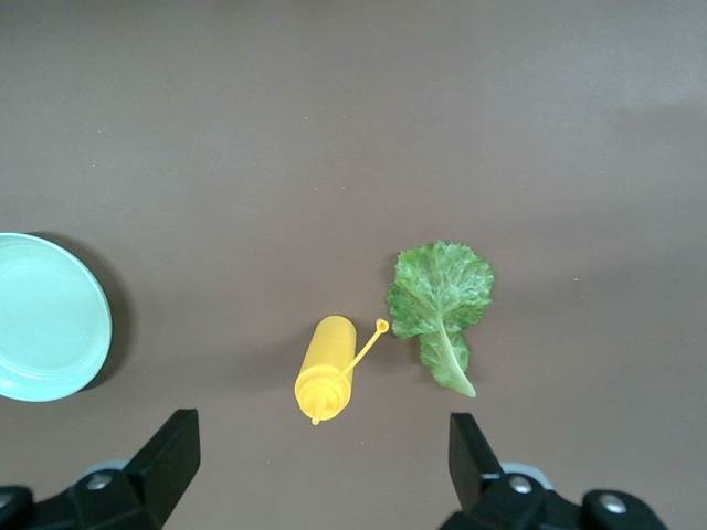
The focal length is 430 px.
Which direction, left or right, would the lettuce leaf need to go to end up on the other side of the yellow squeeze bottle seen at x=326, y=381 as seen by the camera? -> Left.
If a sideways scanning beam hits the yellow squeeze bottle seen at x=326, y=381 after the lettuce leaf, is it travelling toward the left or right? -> Left.
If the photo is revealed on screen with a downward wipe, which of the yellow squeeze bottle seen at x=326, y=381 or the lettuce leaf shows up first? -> The lettuce leaf.
